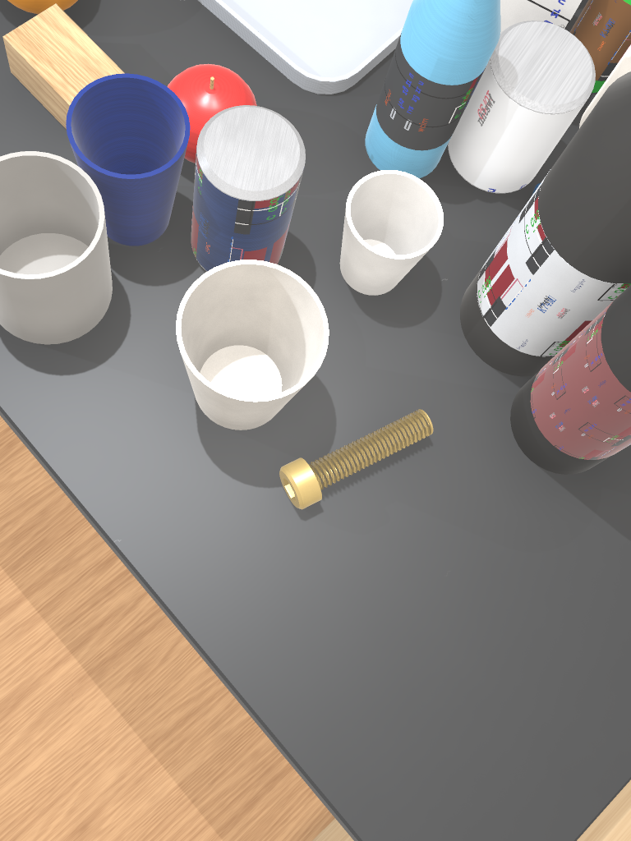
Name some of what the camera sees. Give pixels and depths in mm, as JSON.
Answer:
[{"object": "can", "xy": [245, 186], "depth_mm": 571}]

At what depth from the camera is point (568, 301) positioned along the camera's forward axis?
22.89 inches

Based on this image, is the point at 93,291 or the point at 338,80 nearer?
the point at 93,291

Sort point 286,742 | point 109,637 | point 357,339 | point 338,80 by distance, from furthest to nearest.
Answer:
point 109,637
point 338,80
point 357,339
point 286,742

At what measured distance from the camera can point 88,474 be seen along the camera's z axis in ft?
2.063

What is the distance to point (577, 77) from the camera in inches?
25.51

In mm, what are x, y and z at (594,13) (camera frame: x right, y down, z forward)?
(209, -305, 723)

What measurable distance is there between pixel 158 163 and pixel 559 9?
298 mm

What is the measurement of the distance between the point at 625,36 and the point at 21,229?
46.3 cm

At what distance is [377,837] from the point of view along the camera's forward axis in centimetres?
58.9

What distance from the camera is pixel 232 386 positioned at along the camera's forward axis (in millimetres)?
658

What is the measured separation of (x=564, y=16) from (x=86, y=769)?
122.0 centimetres

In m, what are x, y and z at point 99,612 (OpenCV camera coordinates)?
(-0.336, 0.299, 1.506)

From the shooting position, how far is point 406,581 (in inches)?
25.18

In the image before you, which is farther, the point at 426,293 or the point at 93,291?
the point at 426,293

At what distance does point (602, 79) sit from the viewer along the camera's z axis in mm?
768

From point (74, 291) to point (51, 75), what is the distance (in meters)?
0.179

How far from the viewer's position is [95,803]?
142.4 cm
